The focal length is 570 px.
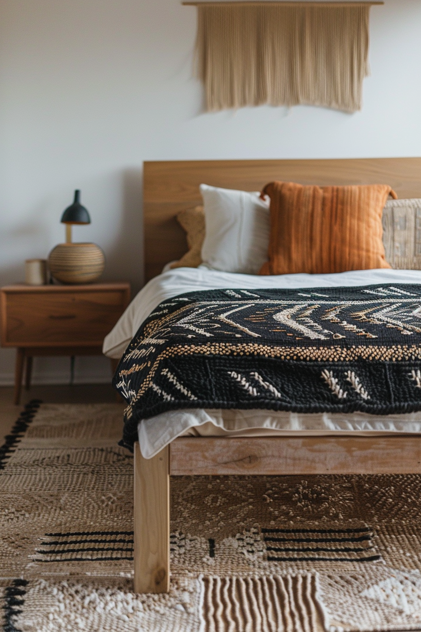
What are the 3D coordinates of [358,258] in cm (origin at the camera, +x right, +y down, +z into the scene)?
(63, -24, 242)

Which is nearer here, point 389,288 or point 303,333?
point 303,333

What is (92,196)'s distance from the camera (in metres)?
3.05

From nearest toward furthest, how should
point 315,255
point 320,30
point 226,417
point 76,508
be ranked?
point 226,417 → point 76,508 → point 315,255 → point 320,30

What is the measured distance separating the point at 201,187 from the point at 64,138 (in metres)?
0.81

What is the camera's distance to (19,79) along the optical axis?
2.96m

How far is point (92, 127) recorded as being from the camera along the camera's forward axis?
9.82 feet

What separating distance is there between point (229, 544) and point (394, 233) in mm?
1681

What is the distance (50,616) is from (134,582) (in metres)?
0.18

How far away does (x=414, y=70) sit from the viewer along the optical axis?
9.86 ft

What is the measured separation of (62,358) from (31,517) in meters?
1.62

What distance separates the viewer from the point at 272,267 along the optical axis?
2.46 m

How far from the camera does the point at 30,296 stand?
2.66 m

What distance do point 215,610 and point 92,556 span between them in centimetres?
36

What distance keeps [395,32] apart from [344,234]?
1.31 metres

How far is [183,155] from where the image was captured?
3020 millimetres

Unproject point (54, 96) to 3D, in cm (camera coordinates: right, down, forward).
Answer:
(-81, -114, 297)

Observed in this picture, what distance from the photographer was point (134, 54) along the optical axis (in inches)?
116

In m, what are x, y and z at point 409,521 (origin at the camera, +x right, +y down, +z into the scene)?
(0.53, 0.55, 1.54)

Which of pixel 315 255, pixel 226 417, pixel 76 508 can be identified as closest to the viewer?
pixel 226 417

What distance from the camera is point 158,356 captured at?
1.26 meters

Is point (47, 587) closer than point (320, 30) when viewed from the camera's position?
Yes
